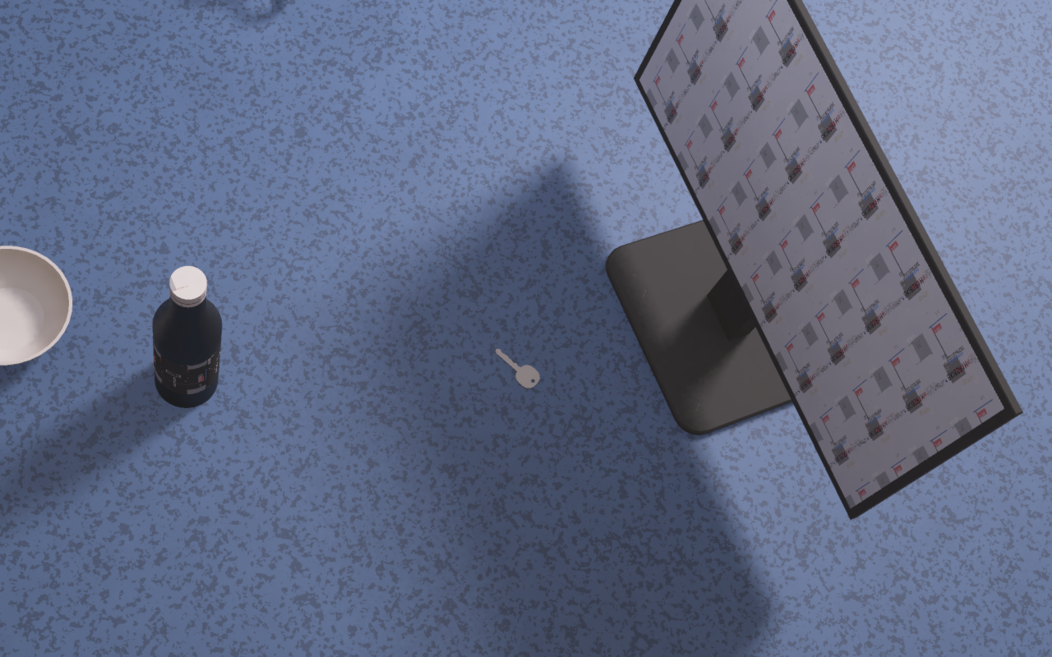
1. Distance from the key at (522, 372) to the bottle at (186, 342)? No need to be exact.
0.4 m
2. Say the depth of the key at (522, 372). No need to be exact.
1.5 m
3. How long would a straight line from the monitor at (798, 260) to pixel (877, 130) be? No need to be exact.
0.4 m
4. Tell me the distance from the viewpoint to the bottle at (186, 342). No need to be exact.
1.3 m
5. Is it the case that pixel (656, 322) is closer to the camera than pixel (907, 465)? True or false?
False
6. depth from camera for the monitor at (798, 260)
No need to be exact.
1.4 m
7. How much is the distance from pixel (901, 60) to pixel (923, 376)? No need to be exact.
0.6 m
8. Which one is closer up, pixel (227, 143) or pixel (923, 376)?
Pixel (923, 376)
